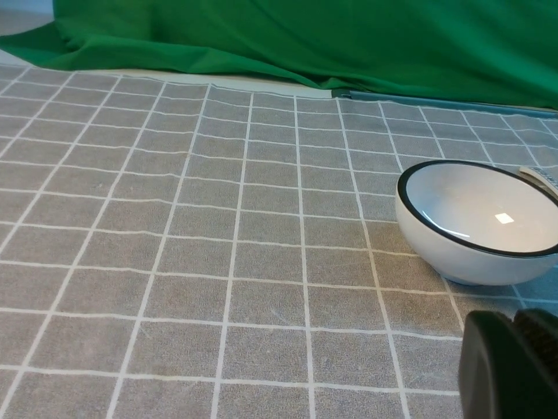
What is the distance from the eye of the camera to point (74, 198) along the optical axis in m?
0.40

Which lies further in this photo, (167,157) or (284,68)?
(284,68)

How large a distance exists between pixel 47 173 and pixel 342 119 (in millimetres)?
292

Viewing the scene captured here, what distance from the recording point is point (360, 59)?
614 millimetres

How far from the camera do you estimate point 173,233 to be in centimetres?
37.3

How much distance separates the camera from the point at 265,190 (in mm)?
432

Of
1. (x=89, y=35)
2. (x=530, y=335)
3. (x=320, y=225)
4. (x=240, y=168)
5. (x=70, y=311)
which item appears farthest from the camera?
(x=89, y=35)

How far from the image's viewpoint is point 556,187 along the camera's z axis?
46.2cm

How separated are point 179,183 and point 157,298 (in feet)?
0.43

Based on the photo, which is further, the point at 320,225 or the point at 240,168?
the point at 240,168

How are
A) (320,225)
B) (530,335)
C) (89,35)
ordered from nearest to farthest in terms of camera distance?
(530,335)
(320,225)
(89,35)

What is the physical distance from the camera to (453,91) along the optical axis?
2.061 ft

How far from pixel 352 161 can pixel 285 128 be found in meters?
0.09

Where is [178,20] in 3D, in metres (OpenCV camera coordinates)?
(-0.113, -0.213, 0.603)

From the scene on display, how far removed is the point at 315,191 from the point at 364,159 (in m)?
0.08

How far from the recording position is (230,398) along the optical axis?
0.27m

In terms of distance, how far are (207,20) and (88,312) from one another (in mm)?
401

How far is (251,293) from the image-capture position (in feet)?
1.08

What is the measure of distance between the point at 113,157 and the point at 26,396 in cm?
23.7

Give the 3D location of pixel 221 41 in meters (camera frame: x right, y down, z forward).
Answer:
(-0.066, -0.193, 0.612)

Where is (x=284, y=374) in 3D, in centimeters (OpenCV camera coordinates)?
(0.3, 8.8, 28.1)

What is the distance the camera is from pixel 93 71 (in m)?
0.60
